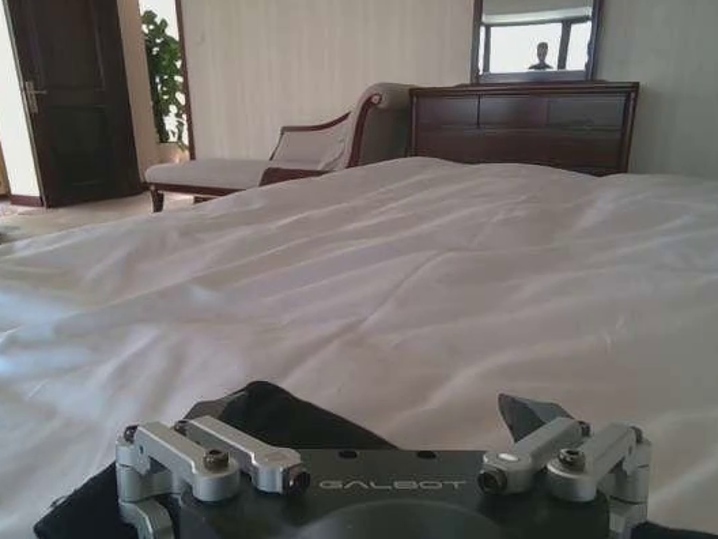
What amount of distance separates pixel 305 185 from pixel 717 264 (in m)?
0.698

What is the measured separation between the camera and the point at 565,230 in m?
0.714

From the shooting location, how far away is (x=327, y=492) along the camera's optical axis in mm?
120

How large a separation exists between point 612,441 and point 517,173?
1126mm

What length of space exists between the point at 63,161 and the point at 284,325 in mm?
4713

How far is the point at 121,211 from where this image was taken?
4.207 m

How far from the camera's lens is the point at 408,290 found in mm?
486

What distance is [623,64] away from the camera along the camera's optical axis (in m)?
2.972

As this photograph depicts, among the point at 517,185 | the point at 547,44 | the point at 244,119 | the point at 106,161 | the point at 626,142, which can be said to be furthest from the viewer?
the point at 106,161

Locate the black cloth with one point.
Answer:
(90, 538)

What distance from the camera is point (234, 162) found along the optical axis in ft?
12.552

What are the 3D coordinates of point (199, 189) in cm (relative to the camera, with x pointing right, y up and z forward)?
(-107.4, 53.3, 356.5)

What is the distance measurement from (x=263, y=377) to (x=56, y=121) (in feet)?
15.724

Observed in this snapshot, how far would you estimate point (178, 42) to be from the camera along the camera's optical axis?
168.41 inches

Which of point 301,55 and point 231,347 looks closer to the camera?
point 231,347

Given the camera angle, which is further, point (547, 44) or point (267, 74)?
point (267, 74)

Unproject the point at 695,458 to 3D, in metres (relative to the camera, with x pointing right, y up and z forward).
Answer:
(0.175, -0.098, 0.276)

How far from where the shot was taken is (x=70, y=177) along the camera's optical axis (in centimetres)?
443.9
